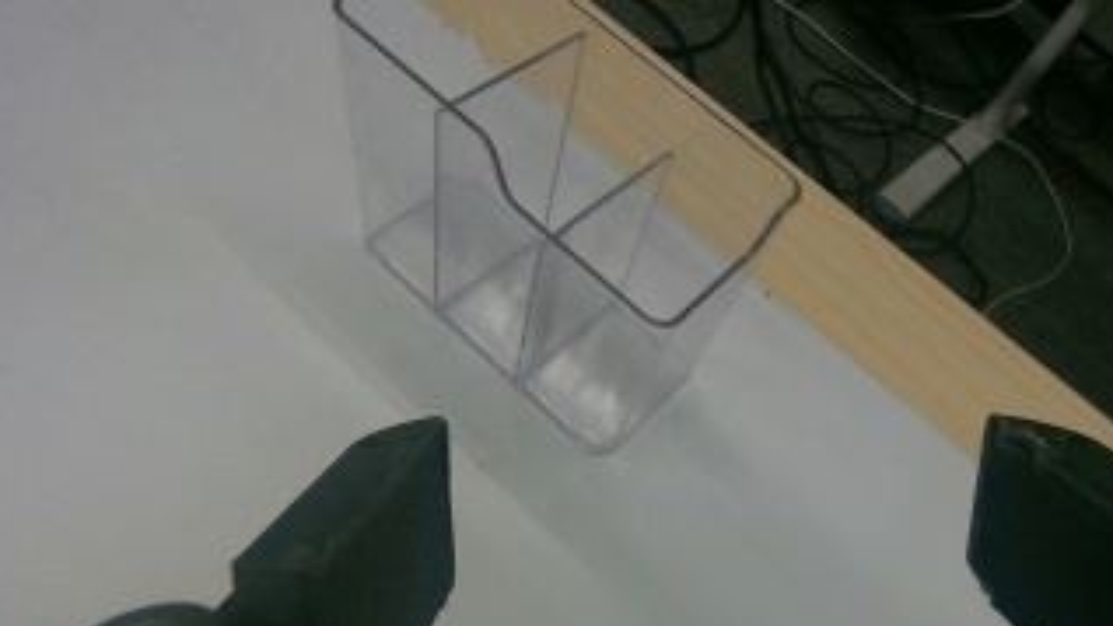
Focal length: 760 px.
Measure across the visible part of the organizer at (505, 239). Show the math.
Real size ≈ 11.3 cm
Edge pixels: (418, 296), (633, 52)
Size in the image = sqrt((633 - 418)^2 + (296 - 52)^2) = 325 px
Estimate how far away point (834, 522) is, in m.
0.287
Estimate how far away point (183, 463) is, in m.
0.239
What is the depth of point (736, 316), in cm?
32.1
